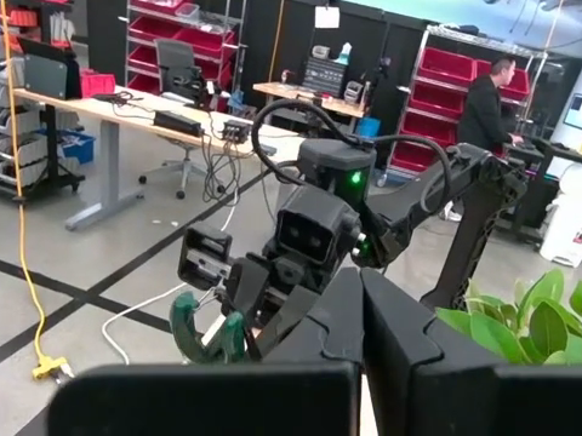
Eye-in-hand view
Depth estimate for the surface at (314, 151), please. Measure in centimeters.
34.3 cm or so.
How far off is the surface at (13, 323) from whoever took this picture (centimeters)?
176.8 cm from the camera.
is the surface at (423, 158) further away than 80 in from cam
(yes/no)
yes
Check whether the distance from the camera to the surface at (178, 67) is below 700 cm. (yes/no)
yes
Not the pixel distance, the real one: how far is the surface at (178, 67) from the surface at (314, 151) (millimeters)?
Roughly 2845 mm.
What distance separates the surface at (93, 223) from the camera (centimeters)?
Somewhere near 263.1 cm.
